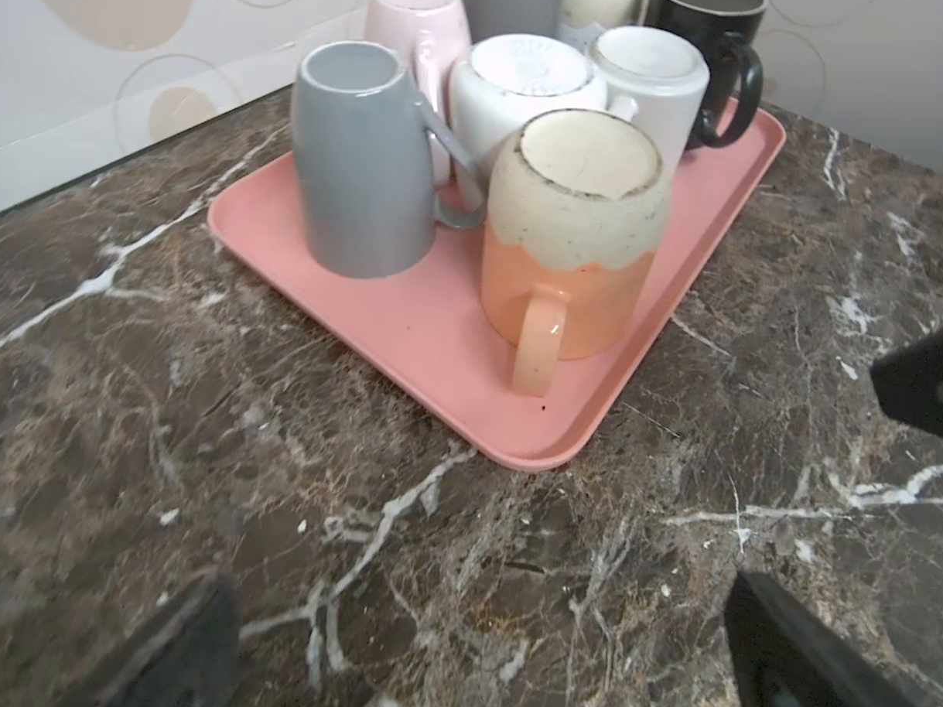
If this photo were rotated 180 degrees, would the black mug at (704, 15) end up right of centre?
no
If you ran a tape measure from the lens to each object, which of the speckled cream-and-orange ceramic mug at (576, 227) or the black mug at (704, 15) would give the larger reading?
the black mug
Should the camera pan left to bring the black mug at (704, 15) to the centre of the shot?
no
